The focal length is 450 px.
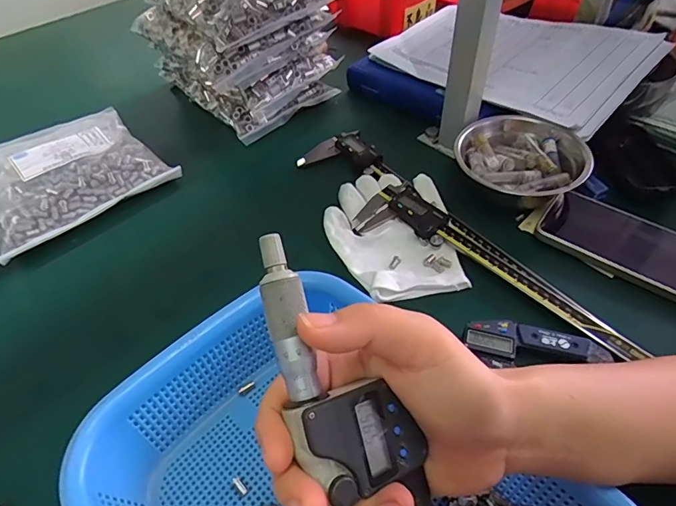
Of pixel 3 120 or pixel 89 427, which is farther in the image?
pixel 3 120

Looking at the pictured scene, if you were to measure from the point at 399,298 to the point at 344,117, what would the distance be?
0.31 meters

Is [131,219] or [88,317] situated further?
[131,219]

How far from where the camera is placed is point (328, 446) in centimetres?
16.6

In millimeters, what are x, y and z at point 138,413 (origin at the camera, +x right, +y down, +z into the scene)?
(-124, 100, 279)

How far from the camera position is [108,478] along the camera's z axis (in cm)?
25.8

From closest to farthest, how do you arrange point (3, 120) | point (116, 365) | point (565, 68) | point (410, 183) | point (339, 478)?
1. point (339, 478)
2. point (116, 365)
3. point (410, 183)
4. point (565, 68)
5. point (3, 120)

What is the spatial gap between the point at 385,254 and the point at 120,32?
590 mm

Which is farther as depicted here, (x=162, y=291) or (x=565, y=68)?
(x=565, y=68)

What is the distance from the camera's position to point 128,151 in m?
0.51

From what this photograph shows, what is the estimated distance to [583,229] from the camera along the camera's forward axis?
1.371 ft

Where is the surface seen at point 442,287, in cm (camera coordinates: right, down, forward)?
(9.1, 3.0, 38.8)

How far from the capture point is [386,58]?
0.60 metres

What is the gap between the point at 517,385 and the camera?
18.6cm

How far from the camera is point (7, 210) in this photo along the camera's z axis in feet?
1.49

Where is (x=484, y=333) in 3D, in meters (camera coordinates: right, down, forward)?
(0.115, 0.063, 0.346)

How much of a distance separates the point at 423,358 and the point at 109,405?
7.77 inches

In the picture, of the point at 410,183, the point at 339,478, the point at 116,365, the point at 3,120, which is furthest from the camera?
the point at 3,120

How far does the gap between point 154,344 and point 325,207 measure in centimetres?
20.9

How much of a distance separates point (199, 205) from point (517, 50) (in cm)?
49.0

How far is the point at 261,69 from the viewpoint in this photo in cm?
52.6

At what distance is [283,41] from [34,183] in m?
0.31

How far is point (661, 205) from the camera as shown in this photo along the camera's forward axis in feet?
1.40
